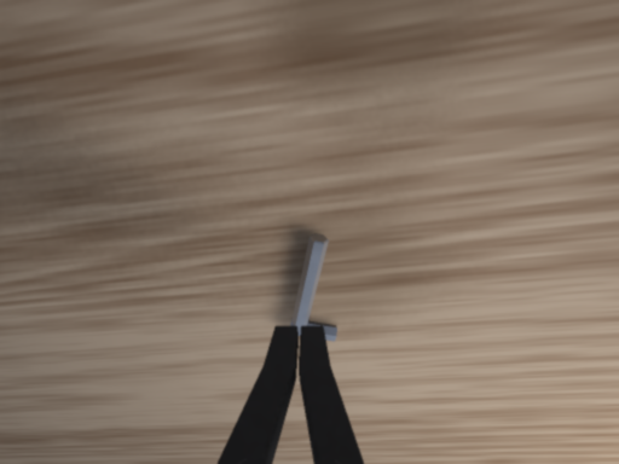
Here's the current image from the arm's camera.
Which is the more faraway one, the spot at pixel [395, 381] or the hex key at pixel [310, 285]?
the spot at pixel [395, 381]
What's the z-distance of the spot at pixel [178, 384] from the camera?
about 22.0 centimetres
Need depth of the spot at pixel [431, 388] from the camera.
about 20.9 centimetres
How far away from the viewer does the spot at pixel [27, 106] sit?
about 11.8 centimetres
So how far away from us is the spot at pixel [12, 172] in this picture?
about 13.4 centimetres
Going by depth from the camera, is the spot at pixel [446, 405] the nearer one relative to the spot at pixel [192, 262]?
no
Say how far the spot at pixel [446, 405] is from the hex key at pixel [310, 285].
about 16.5 centimetres
